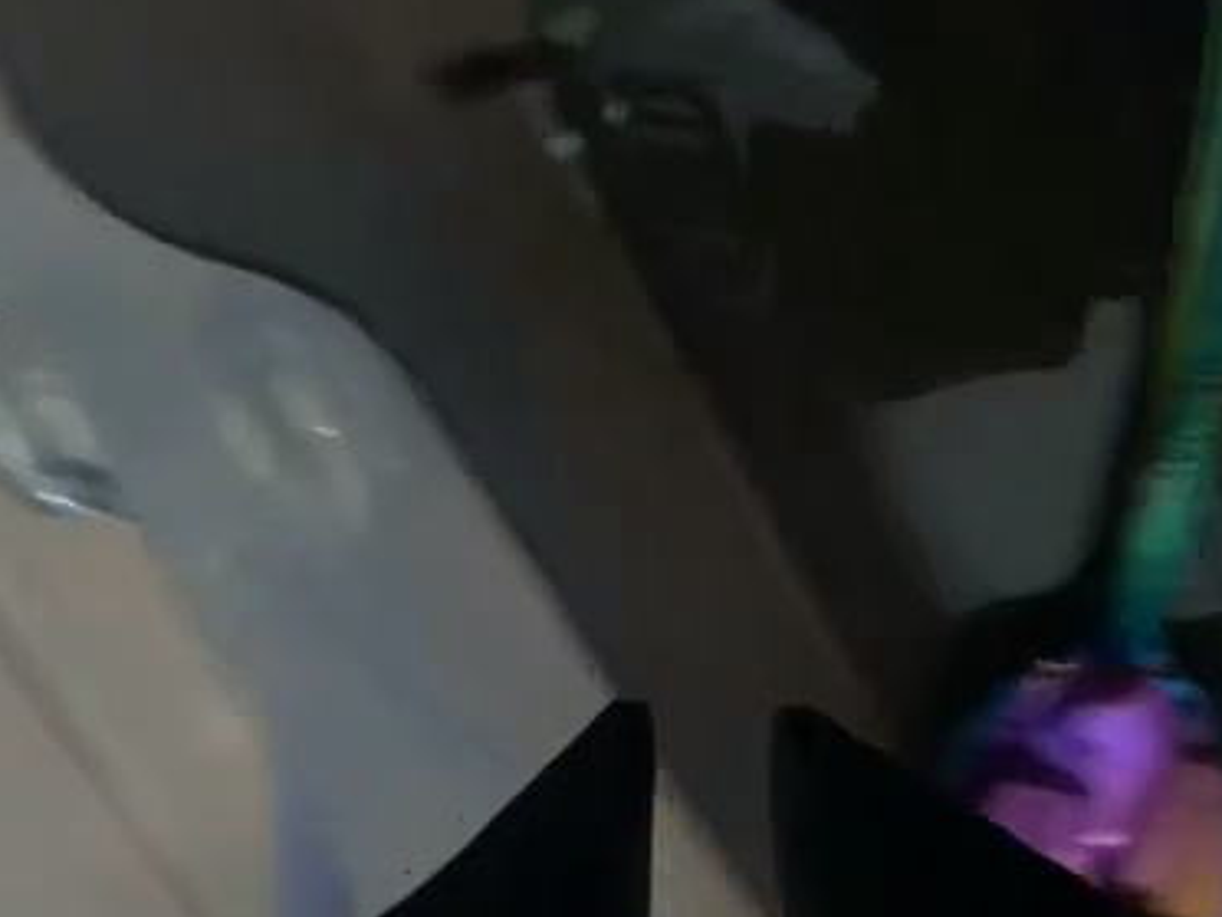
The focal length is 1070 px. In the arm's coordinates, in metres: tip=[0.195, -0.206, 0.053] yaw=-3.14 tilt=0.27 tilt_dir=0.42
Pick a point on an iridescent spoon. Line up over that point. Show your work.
Iridescent spoon: at (1108, 754)
Spot straight below the gripper: (794, 531)
Offset right in the picture ~ 0.049 m
Offset up in the picture ~ -0.026 m
Picture right, in the arm's axes = (cos(yaw), sin(yaw)) = (cos(-3.14), sin(-3.14)) = (-1.000, -0.002)
Picture up, in the arm's axes = (-sin(yaw), cos(yaw)) = (0.002, -1.000)
Move = offset right * picture right + offset up * picture up = 0.049 * (-1.000, -0.002) + (-0.026) * (0.002, -1.000) = (-0.049, 0.026) m
Target = tip + move = (0.195, -0.206) + (-0.049, 0.026) = (0.146, -0.180) m
Distance to move = sqrt((-0.049)**2 + 0.026**2) = 0.055 m
Lined up to begin with (within 0.02 m)? 0.055 >= 0.02, so no
